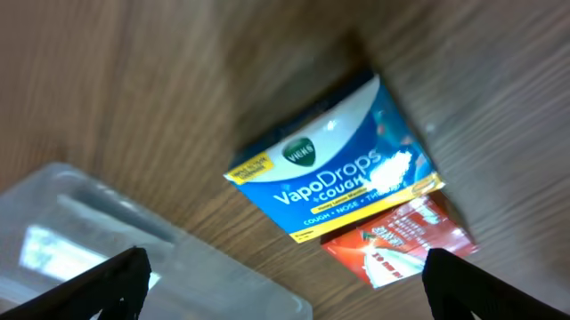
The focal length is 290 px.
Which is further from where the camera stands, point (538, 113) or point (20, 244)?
point (20, 244)

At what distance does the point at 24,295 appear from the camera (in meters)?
0.256

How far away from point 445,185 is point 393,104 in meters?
0.095

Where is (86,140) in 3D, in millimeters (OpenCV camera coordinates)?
(-155, -15, 227)

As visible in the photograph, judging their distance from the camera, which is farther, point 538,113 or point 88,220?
point 88,220

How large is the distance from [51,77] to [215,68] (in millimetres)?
121

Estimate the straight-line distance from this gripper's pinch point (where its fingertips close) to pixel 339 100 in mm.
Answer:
96

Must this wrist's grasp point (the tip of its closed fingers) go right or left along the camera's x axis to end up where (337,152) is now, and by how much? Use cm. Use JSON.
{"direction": "right", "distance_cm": 3.1}

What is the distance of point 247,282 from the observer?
0.988 feet

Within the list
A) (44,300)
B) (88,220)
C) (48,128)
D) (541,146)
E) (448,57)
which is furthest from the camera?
(88,220)

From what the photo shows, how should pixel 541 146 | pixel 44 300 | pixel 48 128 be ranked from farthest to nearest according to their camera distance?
1. pixel 48 128
2. pixel 541 146
3. pixel 44 300

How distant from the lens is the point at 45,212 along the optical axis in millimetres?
252

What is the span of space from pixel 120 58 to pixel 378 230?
0.676ft

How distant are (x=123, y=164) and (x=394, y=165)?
8.20 inches

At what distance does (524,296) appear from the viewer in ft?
0.205

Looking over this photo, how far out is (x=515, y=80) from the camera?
16.2 cm

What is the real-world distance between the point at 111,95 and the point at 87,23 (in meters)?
0.047

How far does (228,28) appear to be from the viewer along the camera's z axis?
166mm

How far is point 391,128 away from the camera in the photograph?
0.154m

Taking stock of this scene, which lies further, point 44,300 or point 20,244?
point 20,244

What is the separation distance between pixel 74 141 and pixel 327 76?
20.6cm

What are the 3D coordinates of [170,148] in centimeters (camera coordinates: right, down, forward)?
(-8.6, -0.8, 22.1)

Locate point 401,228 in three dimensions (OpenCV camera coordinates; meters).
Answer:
(0.081, 0.048, 0.197)

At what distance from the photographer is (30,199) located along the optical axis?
261 mm

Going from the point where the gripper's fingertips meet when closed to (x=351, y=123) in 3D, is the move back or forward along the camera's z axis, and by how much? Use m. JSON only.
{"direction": "forward", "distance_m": 0.060}

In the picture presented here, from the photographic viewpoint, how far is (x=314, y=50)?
0.166 m

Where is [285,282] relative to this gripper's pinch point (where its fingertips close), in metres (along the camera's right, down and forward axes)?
(0.003, 0.095, 0.209)
